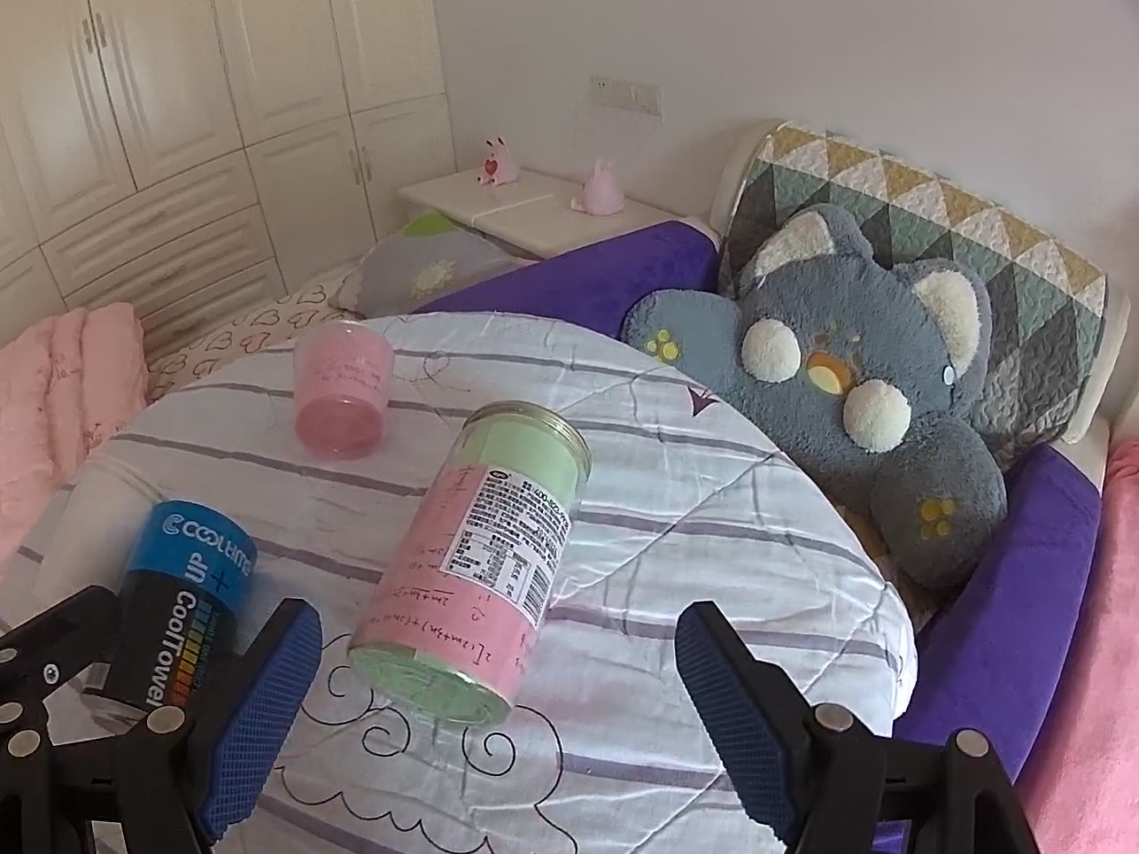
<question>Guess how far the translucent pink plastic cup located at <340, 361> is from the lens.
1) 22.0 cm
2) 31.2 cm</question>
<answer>2) 31.2 cm</answer>
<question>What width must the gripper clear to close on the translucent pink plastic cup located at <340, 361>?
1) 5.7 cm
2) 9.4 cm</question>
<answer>1) 5.7 cm</answer>
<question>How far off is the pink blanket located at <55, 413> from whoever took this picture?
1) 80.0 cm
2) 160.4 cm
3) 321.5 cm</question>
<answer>1) 80.0 cm</answer>
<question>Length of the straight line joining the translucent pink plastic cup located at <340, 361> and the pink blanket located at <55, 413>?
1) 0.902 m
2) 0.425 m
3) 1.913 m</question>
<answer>1) 0.902 m</answer>
